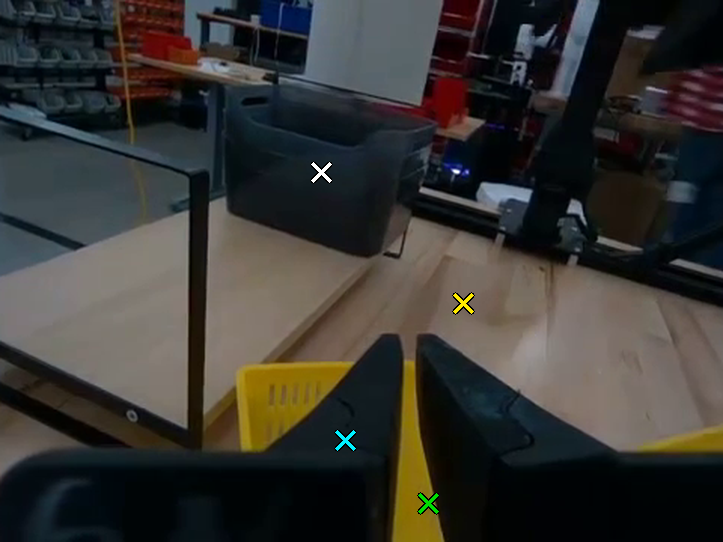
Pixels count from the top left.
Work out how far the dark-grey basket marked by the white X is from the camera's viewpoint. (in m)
0.480 meters.
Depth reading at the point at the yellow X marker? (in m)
0.549 meters.
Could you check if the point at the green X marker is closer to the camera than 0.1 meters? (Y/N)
N.
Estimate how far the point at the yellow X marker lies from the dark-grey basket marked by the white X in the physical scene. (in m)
0.215 meters.
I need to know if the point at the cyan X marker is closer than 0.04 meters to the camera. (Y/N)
N.
